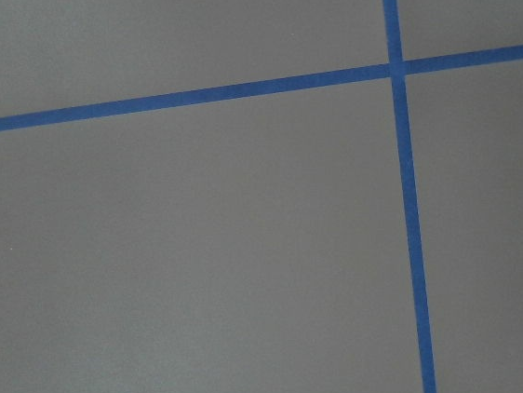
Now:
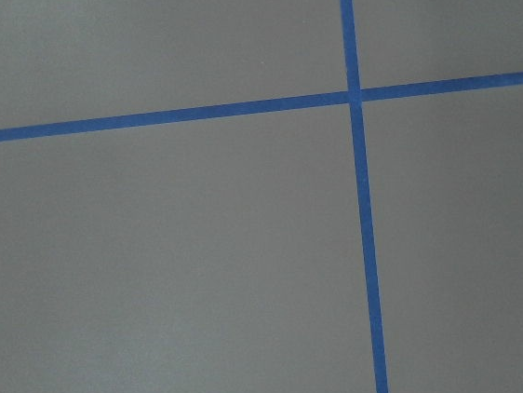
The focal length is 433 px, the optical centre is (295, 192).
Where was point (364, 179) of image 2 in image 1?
[408, 162]
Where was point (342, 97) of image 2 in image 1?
[383, 70]
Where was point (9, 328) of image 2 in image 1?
[20, 335]
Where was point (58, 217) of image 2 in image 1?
[68, 213]
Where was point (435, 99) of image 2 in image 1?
[487, 70]
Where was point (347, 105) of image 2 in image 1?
[388, 80]
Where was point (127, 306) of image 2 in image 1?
[149, 309]
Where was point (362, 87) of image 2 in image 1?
[405, 58]
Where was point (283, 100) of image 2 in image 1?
[316, 75]
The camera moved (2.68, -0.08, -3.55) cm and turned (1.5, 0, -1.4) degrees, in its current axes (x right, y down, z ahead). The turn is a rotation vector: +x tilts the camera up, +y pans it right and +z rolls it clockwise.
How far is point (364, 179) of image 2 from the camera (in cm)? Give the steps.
Match in image 1: (408, 162)
Lens distortion: small
Corrected for the turn = (408, 162) rotated by (-1.5, 0, 1.4) degrees = (408, 176)
Shift in x = 408 - 364 = 44 px
Pixels from centre = 408 - 295 = 113 px
Depth = (focal length * move right - pixels from centre * move ahead) / shift = (433 * 2.68 - 113 * (-3.55)) / 44 = (1160.44 - (-401.15)) / 44 = 1561.59 / 44 = 35.5 cm
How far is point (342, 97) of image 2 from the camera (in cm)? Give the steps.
Match in image 1: (383, 70)
Lens distortion: small
Corrected for the turn = (383, 70) rotated by (-1.5, 0, 1.4) degrees = (385, 84)
Shift in x = 385 - 342 = 43 px
Pixels from centre = 385 - 295 = 90 px
Depth = (focal length * move right - pixels from centre * move ahead) / shift = (433 * 2.68 - 90 * (-3.55)) / 43 = (1160.44 - (-319.5)) / 43 = 1479.94 / 43 = 34.4 cm
